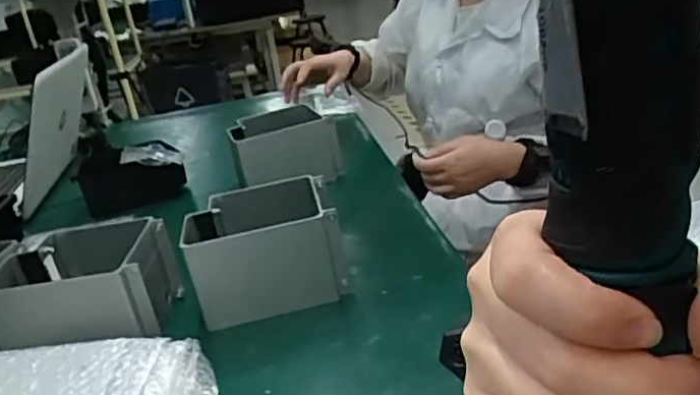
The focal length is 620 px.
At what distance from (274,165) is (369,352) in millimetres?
463

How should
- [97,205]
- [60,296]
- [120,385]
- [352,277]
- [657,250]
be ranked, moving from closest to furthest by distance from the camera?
[657,250], [120,385], [60,296], [352,277], [97,205]

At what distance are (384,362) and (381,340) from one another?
0.034m

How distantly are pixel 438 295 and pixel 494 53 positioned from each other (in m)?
0.510

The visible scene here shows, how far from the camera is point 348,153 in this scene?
105.6 centimetres

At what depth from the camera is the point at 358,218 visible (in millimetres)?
843

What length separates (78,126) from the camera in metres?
1.380

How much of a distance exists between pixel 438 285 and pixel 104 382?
1.080ft

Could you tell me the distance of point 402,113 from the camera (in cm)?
138.8

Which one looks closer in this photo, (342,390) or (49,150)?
(342,390)

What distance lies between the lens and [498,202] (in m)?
0.994

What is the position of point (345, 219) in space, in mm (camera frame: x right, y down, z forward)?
(-6, 29, 834)

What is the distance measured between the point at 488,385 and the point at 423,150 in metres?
1.031

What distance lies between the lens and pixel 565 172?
0.534ft

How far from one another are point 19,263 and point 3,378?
190mm

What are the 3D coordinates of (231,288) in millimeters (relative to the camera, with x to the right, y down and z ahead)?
(-122, 94, 645)

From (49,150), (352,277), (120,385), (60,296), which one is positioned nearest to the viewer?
(120,385)

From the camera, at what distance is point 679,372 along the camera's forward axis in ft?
0.523

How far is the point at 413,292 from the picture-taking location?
65.4cm

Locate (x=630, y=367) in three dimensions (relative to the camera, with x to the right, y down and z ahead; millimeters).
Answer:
(71, 43, 158)

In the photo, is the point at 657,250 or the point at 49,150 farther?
the point at 49,150

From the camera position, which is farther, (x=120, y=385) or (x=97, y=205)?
(x=97, y=205)

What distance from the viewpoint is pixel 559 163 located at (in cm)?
16.3
